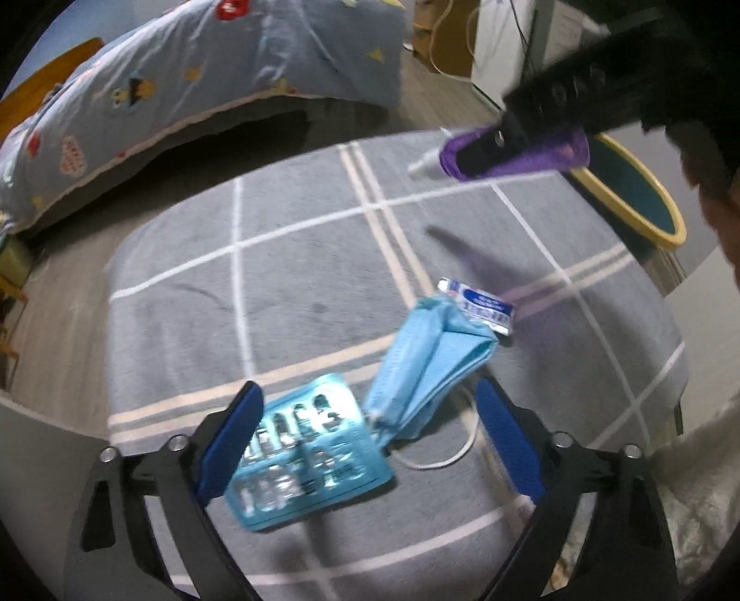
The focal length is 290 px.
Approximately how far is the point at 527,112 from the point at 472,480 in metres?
0.18

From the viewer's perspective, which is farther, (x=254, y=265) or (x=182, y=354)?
(x=254, y=265)

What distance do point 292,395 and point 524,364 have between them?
0.486 ft

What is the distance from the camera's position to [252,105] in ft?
1.60

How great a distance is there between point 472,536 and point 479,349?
0.11 metres

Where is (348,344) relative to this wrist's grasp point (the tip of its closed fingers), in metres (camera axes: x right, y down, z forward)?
(-0.014, -0.010, 0.048)

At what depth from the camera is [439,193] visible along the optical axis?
24.4 centimetres

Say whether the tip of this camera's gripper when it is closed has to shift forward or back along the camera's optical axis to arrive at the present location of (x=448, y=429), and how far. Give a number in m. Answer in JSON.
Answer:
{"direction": "forward", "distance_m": 0.020}

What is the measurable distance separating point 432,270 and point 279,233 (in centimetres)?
12.8

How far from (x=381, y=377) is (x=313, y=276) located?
9.5 centimetres

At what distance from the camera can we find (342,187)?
0.817 feet

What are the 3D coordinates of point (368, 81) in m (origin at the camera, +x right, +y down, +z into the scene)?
(-0.004, -0.457, 0.448)

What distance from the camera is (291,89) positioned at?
0.42 metres

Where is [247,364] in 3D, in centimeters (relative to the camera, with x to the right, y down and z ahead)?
(-8.0, 3.9, 17.1)

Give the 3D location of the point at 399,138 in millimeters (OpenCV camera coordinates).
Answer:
(34, -194, 290)

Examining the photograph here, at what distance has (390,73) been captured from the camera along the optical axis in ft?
1.45

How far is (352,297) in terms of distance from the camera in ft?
0.64

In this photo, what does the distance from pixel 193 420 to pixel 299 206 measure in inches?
7.63

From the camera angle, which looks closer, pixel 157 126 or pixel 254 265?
pixel 254 265

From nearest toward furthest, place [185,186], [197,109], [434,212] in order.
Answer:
[434,212]
[197,109]
[185,186]

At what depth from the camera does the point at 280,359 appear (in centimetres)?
17.3

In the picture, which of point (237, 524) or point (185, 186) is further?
point (185, 186)

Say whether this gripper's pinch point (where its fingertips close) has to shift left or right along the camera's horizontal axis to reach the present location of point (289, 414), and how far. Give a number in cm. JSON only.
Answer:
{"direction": "left", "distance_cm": 4.5}

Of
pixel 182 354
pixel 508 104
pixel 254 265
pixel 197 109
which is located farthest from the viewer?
pixel 197 109

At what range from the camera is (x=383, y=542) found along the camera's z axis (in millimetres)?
117

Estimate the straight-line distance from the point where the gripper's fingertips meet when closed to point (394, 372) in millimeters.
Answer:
20

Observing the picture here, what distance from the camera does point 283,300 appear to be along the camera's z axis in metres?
0.20
